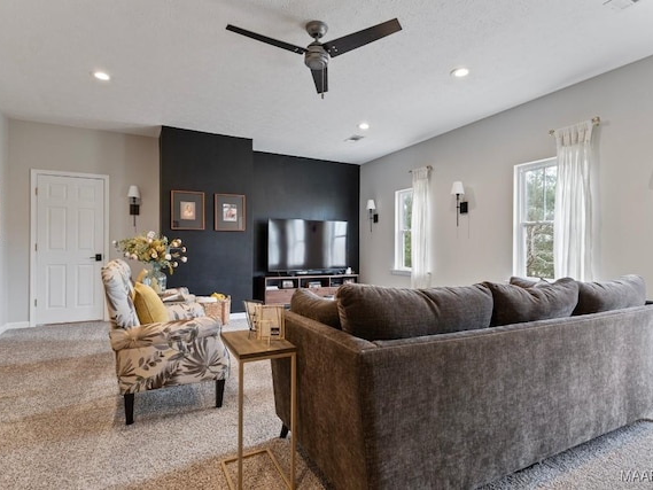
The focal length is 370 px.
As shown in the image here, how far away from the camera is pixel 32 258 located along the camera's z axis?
189 inches

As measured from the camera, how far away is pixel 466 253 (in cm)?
478

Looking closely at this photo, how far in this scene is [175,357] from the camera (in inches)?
93.0

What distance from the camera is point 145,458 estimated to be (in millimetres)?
1890

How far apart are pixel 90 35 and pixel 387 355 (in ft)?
10.3

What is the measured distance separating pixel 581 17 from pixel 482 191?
226 cm

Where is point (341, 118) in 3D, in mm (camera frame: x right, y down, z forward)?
(186, -1562, 4547)

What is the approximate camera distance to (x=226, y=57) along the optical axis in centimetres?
306

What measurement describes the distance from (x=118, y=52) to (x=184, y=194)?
2.18 metres

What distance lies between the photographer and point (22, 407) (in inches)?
97.0

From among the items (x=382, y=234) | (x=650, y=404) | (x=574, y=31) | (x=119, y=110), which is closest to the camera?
(x=650, y=404)

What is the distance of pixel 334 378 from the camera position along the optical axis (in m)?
1.42

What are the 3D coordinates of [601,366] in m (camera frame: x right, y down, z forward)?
(1.40, 0.62, 1.87)

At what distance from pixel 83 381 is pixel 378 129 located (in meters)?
4.24

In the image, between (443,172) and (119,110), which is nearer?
(119,110)

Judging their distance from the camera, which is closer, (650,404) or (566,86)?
(650,404)

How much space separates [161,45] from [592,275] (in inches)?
165

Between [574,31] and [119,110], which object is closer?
[574,31]

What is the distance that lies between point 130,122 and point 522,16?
14.5 ft

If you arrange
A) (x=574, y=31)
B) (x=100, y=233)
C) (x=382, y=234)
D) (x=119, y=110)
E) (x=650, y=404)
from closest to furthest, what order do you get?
(x=650, y=404), (x=574, y=31), (x=119, y=110), (x=100, y=233), (x=382, y=234)

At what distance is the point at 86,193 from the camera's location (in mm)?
5061

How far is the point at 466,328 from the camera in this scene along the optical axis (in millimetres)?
1589

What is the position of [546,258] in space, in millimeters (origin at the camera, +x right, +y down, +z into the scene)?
(2371, 148, 3947)
